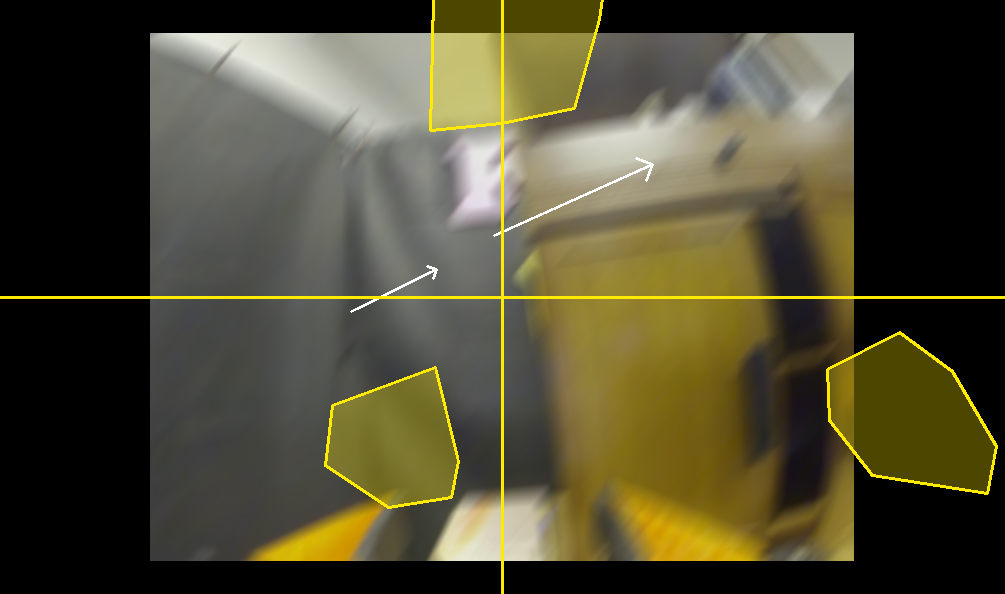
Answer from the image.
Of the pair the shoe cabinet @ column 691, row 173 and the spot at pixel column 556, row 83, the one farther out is the spot at pixel column 556, row 83.
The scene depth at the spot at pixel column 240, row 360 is 69 centimeters.
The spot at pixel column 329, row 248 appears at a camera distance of 105 centimeters.
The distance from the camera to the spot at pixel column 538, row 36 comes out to 72 centimeters.
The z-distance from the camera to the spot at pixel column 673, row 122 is 47 centimeters.
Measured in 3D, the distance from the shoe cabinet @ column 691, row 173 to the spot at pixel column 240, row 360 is 91 centimeters.
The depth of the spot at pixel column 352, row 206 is 120 centimeters.
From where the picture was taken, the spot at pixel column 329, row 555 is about 9 centimeters away.
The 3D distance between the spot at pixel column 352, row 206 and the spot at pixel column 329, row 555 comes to 127 centimeters.
